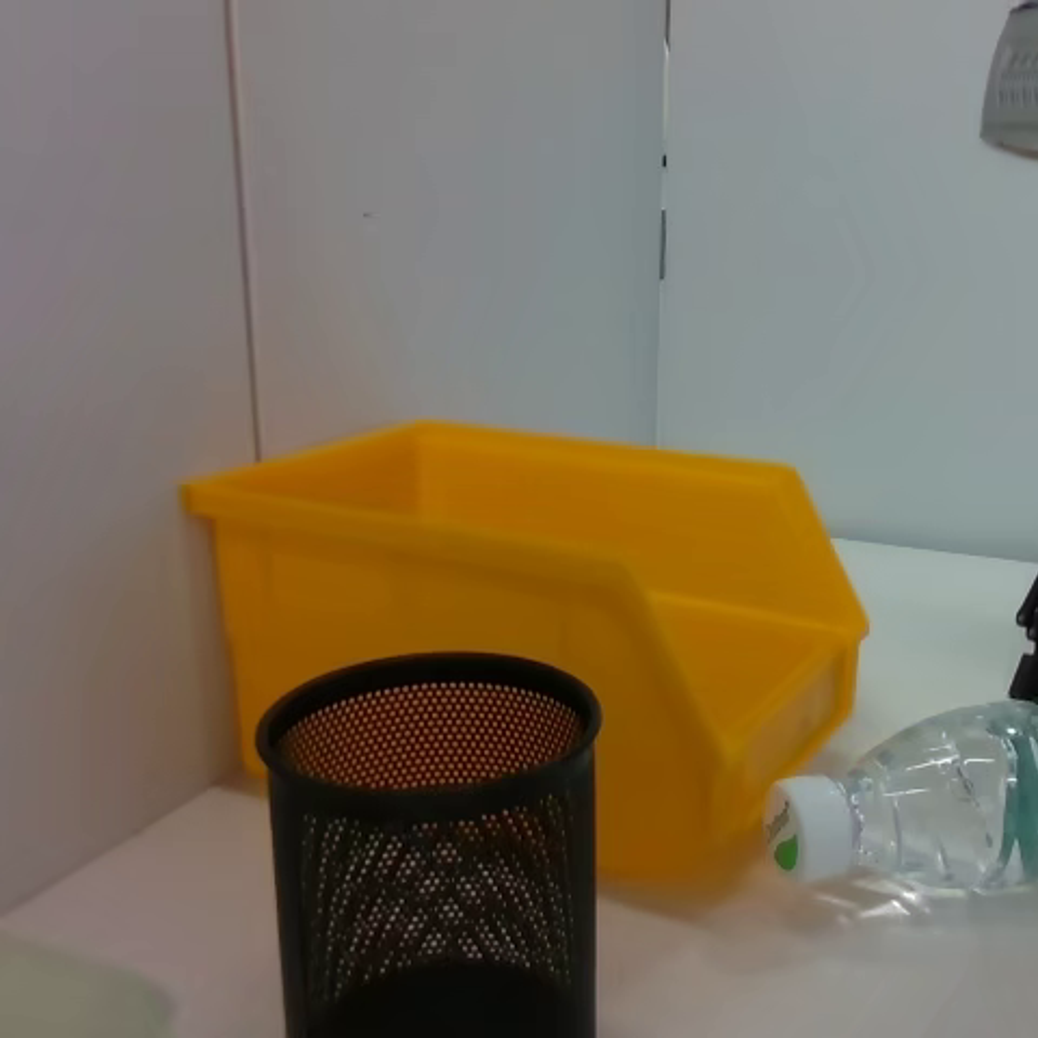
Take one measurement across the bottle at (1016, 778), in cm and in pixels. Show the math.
True size ~ 5.9 cm
Opposite edges: (1005, 702), (1033, 886)
Size in the image = sqrt((1033 - 1005)**2 + (886 - 702)**2) = 186 px
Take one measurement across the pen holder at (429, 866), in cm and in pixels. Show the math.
True size ~ 7.6 cm
Opposite edges: (273, 845), (595, 845)
Size in the image = 595 - 273 = 322 px
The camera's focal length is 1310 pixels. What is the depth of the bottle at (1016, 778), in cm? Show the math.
Depth = focal length * true size / size in the image = 1310 * 5.9 / 186 = 41.6 cm
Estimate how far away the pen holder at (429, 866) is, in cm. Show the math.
Depth = focal length * true size / size in the image = 1310 * 7.6 / 322 = 30.9 cm
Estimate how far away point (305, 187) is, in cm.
51.0
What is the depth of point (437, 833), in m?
0.29
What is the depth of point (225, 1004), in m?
0.38
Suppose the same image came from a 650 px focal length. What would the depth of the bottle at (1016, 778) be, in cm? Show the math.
Depth = focal length * true size / size in the image = 650 * 5.9 / 186 = 20.6 cm
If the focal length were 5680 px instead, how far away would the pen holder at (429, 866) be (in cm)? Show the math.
Depth = focal length * true size / size in the image = 5680 * 7.6 / 322 = 134.1 cm
